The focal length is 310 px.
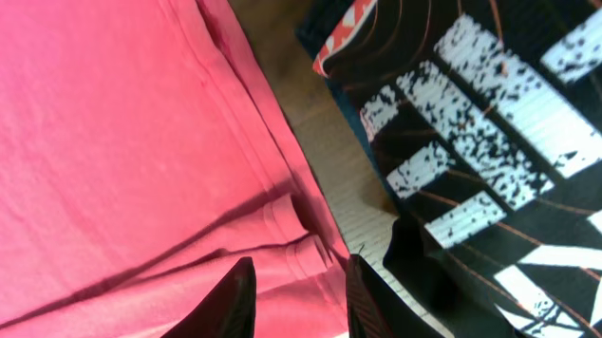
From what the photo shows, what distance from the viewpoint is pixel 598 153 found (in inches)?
2.95

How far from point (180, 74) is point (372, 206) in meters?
0.134

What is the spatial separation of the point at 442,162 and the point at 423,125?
1.2 centimetres

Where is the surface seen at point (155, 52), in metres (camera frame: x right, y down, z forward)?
(-0.081, -0.065, 0.170)

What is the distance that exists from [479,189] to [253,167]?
0.402 feet

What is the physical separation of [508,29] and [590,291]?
7.8 centimetres

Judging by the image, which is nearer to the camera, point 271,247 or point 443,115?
point 443,115

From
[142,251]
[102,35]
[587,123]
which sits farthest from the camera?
[142,251]

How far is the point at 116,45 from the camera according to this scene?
0.555 ft

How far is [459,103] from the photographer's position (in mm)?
86

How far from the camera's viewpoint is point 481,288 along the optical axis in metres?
0.097

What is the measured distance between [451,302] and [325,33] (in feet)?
0.402

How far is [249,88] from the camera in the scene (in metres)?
0.173

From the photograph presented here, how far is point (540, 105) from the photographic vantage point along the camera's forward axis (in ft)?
0.251

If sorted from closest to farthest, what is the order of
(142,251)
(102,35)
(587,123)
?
(587,123)
(102,35)
(142,251)

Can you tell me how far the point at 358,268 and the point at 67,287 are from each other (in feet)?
0.690

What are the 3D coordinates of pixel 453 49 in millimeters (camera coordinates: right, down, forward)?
(42, -33, 85)

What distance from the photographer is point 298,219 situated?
7.10 inches

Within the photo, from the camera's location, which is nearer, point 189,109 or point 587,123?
point 587,123

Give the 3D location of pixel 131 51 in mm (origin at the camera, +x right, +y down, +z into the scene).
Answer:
(-95, -66, 170)

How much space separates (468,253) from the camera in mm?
95

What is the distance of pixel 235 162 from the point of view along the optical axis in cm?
18.1
